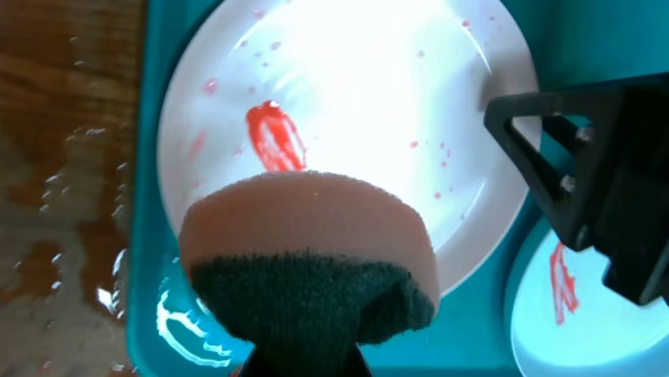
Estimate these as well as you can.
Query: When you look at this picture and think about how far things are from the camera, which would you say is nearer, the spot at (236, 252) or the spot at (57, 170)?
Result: spot at (236, 252)
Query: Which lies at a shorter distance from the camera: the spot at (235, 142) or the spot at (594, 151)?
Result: spot at (594, 151)
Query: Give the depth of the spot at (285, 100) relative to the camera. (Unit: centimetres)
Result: 20.3
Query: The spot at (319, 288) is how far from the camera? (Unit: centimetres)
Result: 7.0
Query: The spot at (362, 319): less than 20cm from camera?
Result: yes
